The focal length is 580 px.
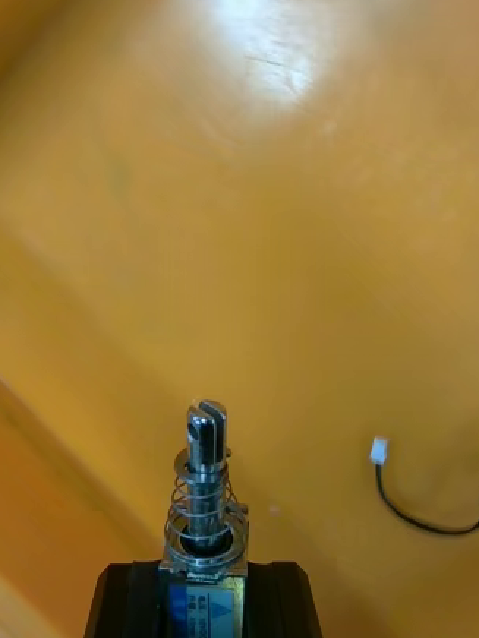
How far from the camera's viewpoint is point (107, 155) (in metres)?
0.206

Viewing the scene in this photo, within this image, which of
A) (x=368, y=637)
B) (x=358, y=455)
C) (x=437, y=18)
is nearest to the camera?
(x=437, y=18)

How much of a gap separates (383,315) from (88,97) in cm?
13.1

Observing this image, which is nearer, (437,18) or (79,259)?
(437,18)

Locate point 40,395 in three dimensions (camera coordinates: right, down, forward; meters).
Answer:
(-0.084, 0.032, 0.238)

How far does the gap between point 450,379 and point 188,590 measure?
0.490 feet

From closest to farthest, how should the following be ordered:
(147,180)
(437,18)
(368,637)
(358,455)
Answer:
1. (437,18)
2. (147,180)
3. (358,455)
4. (368,637)

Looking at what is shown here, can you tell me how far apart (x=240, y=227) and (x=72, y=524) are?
5.29 inches

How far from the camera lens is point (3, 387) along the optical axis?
0.238 meters

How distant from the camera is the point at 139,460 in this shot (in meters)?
0.242

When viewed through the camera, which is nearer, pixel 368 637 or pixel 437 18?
pixel 437 18

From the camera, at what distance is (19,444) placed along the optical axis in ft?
0.759

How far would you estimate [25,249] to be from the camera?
220 millimetres

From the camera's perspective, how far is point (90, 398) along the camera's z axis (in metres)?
0.236

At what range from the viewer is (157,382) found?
230 millimetres

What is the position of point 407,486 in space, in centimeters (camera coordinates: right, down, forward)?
(6.6, 6.6, 23.0)

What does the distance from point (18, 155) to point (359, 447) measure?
0.171 metres

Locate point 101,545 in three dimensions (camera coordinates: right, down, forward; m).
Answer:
(-0.056, 0.092, 0.232)

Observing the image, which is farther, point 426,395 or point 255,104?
point 426,395

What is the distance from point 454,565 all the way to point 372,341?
0.334 ft

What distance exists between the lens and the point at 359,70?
0.189 metres

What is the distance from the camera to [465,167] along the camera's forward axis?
0.636ft

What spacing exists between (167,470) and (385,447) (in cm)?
8.9
